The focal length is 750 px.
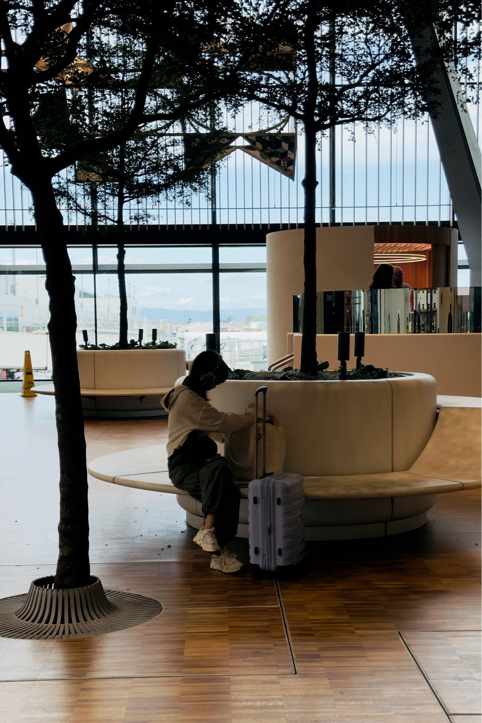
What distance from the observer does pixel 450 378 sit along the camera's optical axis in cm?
824

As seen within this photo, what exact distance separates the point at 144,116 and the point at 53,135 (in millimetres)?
2664

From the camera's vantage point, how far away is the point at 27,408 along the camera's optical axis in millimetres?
12695

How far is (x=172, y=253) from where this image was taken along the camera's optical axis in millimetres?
17109

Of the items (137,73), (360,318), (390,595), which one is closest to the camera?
(390,595)

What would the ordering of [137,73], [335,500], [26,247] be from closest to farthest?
[335,500], [137,73], [26,247]

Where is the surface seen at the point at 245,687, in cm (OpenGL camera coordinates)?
(2, -115, -264)

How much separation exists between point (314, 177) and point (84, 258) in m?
12.6

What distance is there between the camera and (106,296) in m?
17.3

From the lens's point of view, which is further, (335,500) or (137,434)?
(137,434)

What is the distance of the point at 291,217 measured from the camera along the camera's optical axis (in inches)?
687

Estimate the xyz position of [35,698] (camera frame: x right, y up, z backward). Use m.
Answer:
(-0.71, -1.17, -2.59)

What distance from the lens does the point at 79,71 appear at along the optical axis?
4.92m

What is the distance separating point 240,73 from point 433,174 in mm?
13980

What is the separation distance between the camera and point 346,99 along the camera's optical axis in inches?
203

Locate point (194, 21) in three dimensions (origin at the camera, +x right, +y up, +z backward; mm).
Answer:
(-220, 1599, -3514)

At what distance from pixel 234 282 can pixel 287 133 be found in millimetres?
3589

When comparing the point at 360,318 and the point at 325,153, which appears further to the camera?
the point at 325,153

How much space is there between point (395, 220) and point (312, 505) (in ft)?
45.6

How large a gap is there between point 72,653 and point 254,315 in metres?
14.6

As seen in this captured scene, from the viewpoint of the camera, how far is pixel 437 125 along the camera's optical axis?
1092 cm

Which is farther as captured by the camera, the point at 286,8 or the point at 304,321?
the point at 304,321

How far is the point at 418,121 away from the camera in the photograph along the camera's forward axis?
51.7ft
